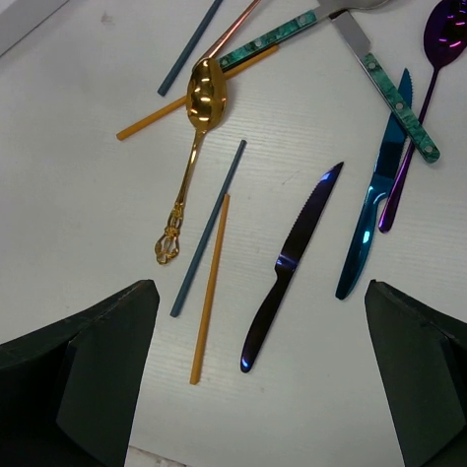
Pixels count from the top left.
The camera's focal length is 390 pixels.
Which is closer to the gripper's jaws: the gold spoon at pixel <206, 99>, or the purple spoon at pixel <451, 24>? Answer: The gold spoon.
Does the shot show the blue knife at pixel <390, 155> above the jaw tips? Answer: Yes.
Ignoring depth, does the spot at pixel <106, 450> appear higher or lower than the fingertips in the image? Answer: Lower.
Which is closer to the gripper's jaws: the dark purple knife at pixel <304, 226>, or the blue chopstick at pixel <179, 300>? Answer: The dark purple knife.
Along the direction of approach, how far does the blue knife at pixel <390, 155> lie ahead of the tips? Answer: 198 millimeters.
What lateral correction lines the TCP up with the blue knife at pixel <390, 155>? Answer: Right: 116 millimeters.
